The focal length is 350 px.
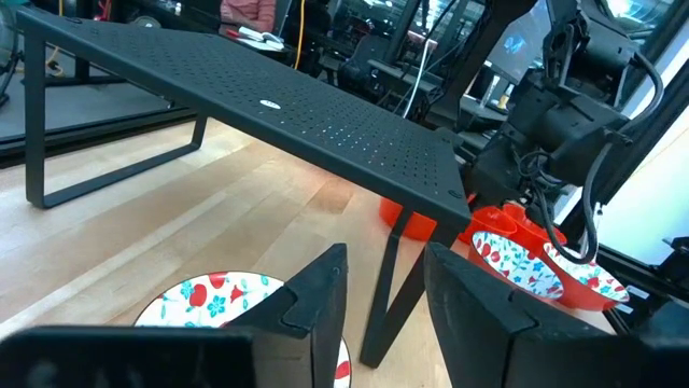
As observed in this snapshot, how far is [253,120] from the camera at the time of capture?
0.22 m

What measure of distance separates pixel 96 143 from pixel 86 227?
155 millimetres

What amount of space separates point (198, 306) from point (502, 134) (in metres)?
0.37

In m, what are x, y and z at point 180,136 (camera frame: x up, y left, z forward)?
(0.088, 0.238, 0.493)

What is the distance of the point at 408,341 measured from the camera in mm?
325

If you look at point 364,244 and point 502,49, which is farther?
point 502,49

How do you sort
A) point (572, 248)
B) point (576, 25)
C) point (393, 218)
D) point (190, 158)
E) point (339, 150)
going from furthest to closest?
point (572, 248)
point (393, 218)
point (190, 158)
point (576, 25)
point (339, 150)

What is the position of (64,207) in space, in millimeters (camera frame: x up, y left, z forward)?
(-8, 246, 299)

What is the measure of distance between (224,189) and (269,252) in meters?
0.12

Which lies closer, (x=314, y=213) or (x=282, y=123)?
(x=282, y=123)

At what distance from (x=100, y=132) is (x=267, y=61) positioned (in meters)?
0.21

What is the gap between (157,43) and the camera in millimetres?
289

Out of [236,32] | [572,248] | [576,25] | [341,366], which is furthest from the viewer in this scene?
[236,32]

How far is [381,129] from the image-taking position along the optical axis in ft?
1.08

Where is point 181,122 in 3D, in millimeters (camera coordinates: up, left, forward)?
(117, 256, 534)

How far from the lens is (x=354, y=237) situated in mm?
444

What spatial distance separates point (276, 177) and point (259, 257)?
0.18 metres

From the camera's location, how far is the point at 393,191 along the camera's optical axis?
219 mm

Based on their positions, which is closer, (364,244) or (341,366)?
(341,366)

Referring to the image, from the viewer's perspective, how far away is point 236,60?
1.128 ft

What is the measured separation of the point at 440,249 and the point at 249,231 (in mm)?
303

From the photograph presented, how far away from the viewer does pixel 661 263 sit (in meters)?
0.67

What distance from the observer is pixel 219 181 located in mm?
431
